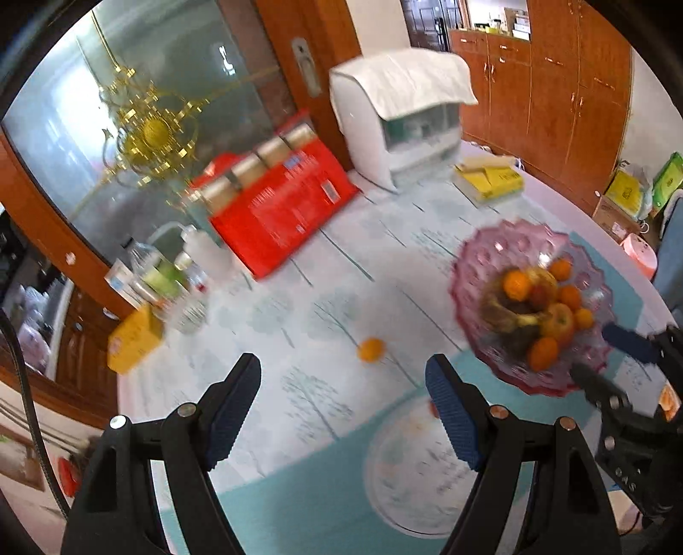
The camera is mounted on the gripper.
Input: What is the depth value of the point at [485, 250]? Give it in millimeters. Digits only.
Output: 352
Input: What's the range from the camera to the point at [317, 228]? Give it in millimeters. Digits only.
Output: 505
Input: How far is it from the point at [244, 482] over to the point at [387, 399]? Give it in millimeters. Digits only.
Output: 247
